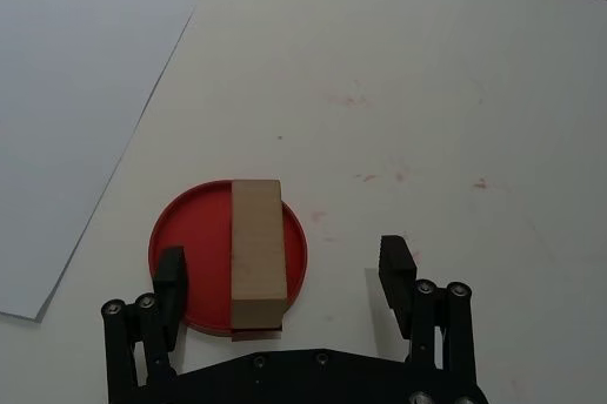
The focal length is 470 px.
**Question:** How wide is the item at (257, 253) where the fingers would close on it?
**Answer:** ~1.9 centimeters

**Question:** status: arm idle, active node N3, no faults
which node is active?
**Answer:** N3

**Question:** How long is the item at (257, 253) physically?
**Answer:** ~5.6 centimeters

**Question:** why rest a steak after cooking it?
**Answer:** Resting lets the juices settle so less runs out when you cut it.

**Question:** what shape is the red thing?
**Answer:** It's round, like a shallow dish.

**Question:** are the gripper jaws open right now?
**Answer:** Yes, they're open.

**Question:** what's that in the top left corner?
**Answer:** It looks like a sheet of white paper.

